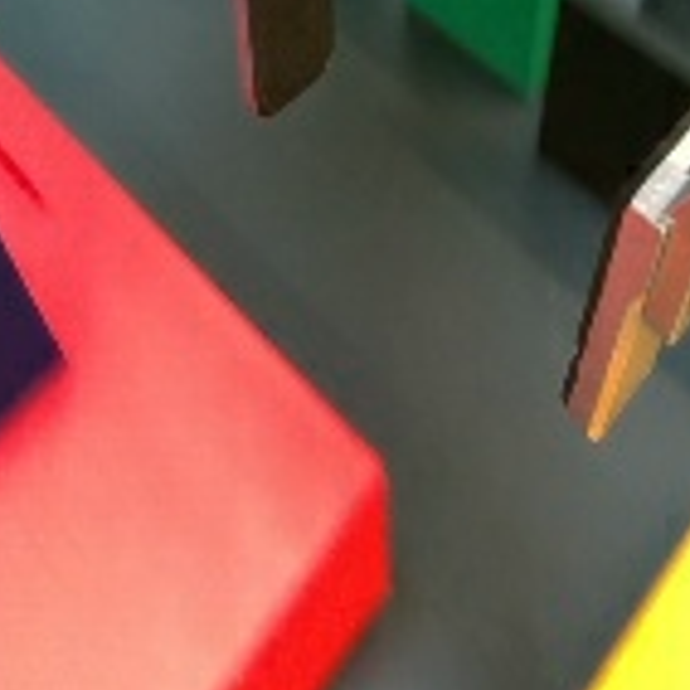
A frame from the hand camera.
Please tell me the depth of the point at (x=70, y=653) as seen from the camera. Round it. 14 centimeters
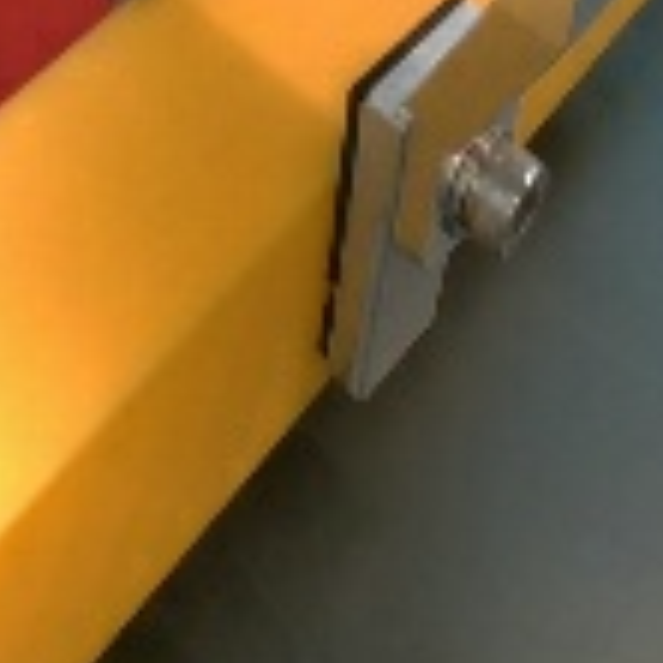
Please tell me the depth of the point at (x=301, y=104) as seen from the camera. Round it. 12 centimeters
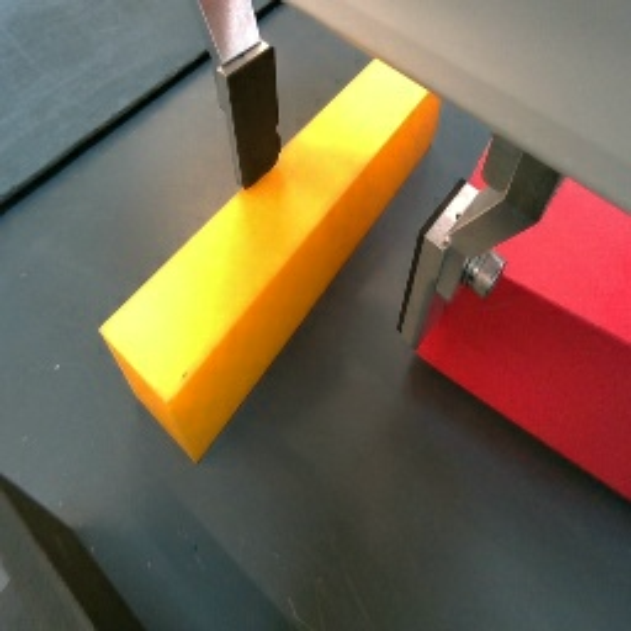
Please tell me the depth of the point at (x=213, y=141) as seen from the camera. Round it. 25 centimeters
